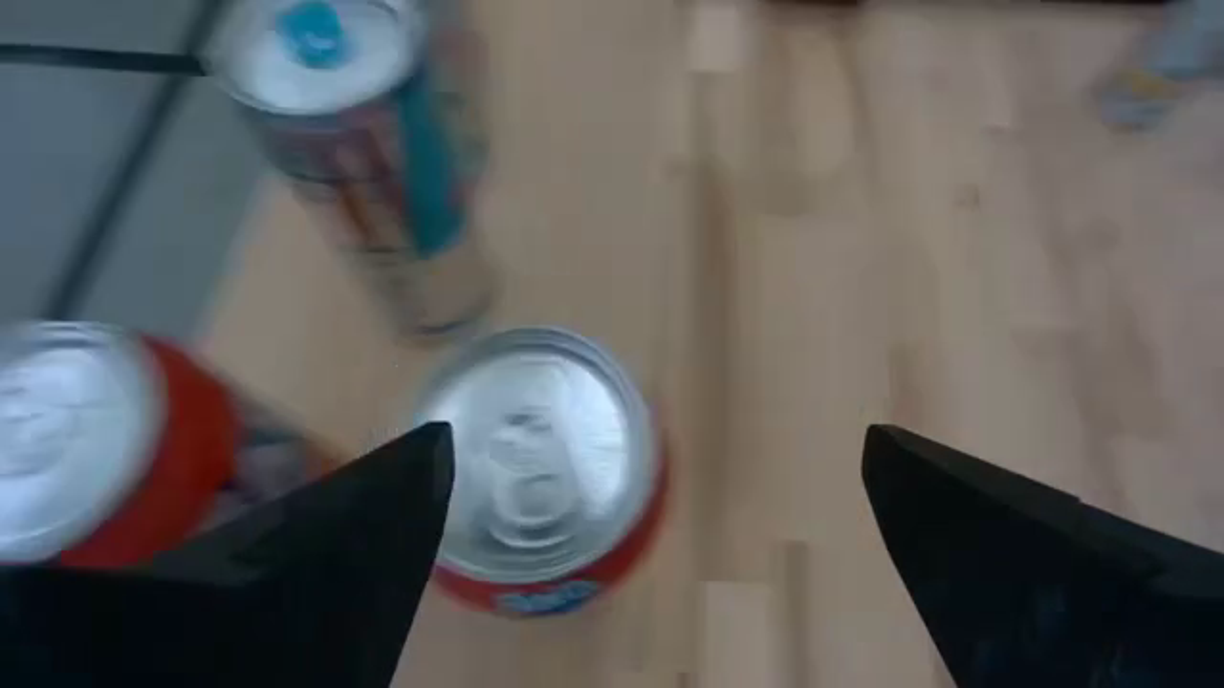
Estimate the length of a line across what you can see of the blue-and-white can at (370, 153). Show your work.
True span: about 4.9 cm
Opposite edges: (304, 197), (444, 104)
Span in the image = sqrt((444 - 304)^2 + (197 - 104)^2) = 168 px
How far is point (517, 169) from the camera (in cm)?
38.0
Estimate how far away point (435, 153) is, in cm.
18.0
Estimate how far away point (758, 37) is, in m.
0.554
